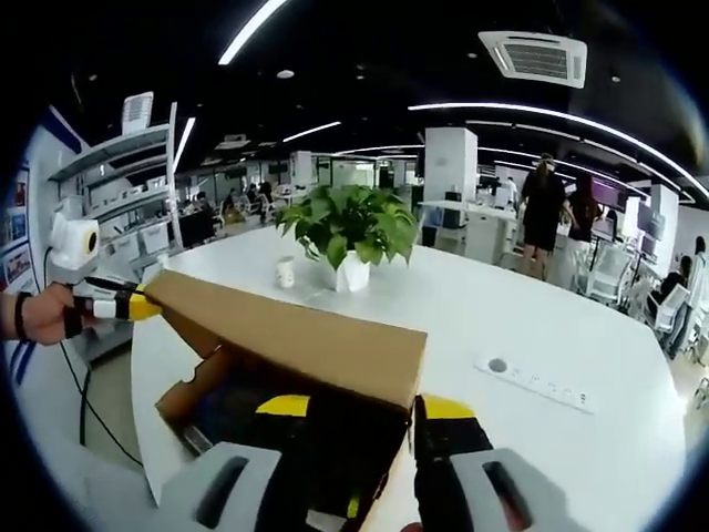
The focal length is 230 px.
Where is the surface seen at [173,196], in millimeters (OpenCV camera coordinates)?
(-1545, -722, 1334)

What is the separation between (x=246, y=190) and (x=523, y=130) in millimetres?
6903

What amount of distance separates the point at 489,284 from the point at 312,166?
6.40 m

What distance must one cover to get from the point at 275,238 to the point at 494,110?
479.9 centimetres

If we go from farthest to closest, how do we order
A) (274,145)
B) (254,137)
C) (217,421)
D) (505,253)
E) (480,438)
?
(274,145)
(254,137)
(505,253)
(217,421)
(480,438)

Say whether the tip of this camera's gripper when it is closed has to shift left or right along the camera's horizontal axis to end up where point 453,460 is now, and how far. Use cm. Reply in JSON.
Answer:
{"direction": "right", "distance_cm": 1.6}

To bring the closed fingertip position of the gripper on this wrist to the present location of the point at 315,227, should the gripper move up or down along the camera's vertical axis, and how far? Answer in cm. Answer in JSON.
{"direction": "up", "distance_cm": 19.9}

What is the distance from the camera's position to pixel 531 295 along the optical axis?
638 millimetres

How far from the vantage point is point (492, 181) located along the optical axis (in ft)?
15.72

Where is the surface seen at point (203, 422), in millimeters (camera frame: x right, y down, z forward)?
(-228, 196, 233)

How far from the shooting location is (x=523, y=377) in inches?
13.61

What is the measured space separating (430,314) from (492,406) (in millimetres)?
292

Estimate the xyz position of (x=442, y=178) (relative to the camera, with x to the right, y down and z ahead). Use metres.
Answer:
(1.835, -2.471, 4.827)

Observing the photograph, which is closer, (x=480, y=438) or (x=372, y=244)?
(x=480, y=438)

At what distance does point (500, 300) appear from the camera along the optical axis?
24.18 inches

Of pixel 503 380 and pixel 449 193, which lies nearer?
pixel 503 380

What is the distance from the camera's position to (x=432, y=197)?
512.1 centimetres

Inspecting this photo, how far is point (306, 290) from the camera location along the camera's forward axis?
26.63 inches

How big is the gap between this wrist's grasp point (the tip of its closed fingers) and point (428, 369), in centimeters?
30.4

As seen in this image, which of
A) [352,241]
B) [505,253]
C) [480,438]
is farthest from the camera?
[505,253]

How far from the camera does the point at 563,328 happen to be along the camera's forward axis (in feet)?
1.52

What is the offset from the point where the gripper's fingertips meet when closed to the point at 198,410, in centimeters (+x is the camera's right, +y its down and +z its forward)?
(-25.4, 13.0, 11.8)

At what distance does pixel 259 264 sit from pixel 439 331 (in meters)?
0.73

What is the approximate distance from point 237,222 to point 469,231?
15.497ft

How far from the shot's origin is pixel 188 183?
14.140 ft

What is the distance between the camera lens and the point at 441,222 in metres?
4.25

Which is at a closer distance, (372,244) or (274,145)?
(372,244)
